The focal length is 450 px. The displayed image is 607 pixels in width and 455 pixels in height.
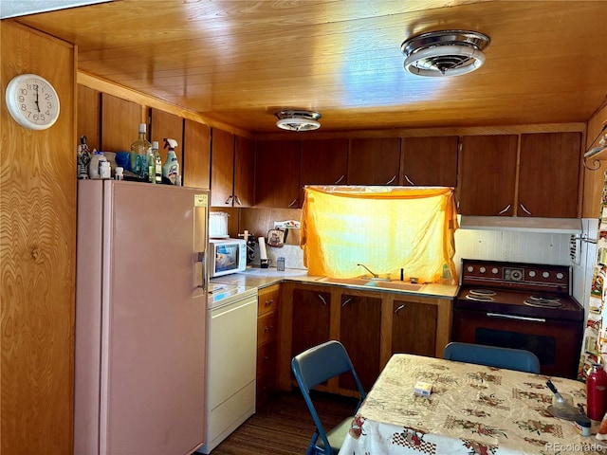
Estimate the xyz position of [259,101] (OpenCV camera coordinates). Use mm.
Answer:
(-280, -798, 2869)

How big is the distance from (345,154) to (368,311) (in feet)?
4.21

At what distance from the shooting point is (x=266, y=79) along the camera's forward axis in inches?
93.0

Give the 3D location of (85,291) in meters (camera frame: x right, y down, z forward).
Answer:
(-0.98, 0.29, 2.03)

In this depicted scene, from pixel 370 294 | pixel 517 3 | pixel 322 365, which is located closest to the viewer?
pixel 517 3

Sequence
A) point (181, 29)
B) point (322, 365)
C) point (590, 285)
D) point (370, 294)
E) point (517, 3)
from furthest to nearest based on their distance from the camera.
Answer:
1. point (370, 294)
2. point (590, 285)
3. point (322, 365)
4. point (181, 29)
5. point (517, 3)

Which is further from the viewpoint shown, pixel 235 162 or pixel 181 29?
pixel 235 162

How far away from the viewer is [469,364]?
84.5 inches

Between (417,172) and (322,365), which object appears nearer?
(322,365)

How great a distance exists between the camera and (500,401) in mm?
1732

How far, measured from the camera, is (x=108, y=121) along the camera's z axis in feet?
8.13

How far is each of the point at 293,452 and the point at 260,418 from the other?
50cm

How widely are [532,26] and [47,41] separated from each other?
188 centimetres

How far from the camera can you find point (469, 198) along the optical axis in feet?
11.1

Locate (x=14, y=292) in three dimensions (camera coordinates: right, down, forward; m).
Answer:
(-1.13, 0.25, 1.76)

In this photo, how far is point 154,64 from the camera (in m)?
2.17

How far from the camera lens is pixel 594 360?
7.54 feet

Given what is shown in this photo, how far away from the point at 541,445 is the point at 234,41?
5.95 ft

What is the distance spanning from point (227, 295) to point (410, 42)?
1842 millimetres

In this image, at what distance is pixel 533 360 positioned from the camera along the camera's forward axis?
2.22m

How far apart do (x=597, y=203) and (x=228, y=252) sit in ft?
8.31

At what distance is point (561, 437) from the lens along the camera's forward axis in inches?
57.4

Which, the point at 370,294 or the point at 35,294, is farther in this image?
the point at 370,294
